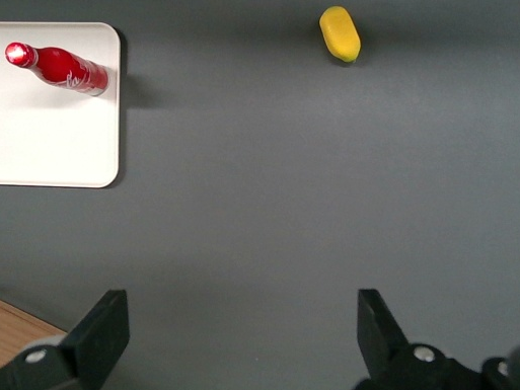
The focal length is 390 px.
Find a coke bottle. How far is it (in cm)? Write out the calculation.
Pixel: (57, 66)
Edges: (49, 83), (64, 49)
Span in pixels = √((64 − 49)² + (83 − 49)²) = 37 px
True span ≈ 4.9 cm
Depth = focal length × true span ÷ span in pixels = 390 × 4.9 ÷ 37 = 51.6 cm
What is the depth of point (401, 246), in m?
0.629
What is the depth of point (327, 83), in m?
0.627
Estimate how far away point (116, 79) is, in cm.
63.9
